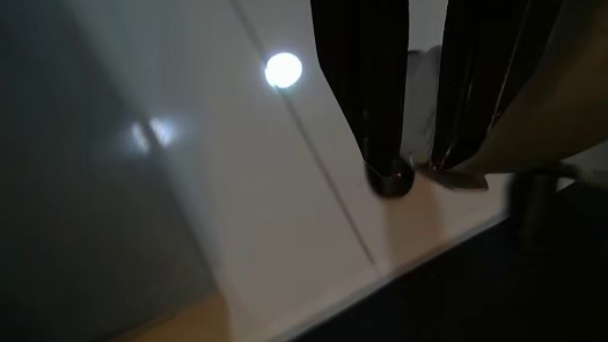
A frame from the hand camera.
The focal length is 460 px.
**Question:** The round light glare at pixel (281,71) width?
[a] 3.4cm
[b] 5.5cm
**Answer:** b

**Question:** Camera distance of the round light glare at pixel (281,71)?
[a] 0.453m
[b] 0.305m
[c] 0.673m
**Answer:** c

